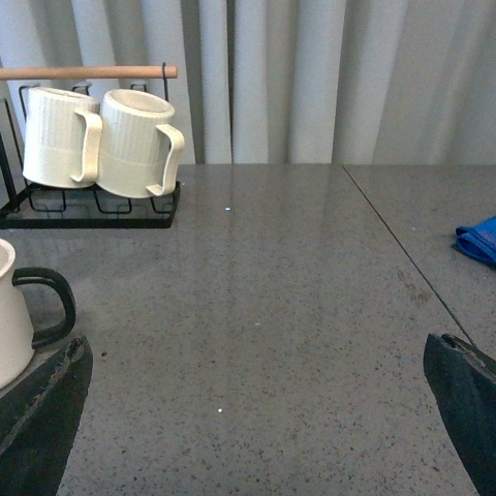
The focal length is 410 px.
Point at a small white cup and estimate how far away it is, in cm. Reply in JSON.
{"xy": [63, 121], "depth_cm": 42.8}
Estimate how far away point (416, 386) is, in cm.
28.9
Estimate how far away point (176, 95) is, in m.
0.658
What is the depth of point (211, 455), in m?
0.246
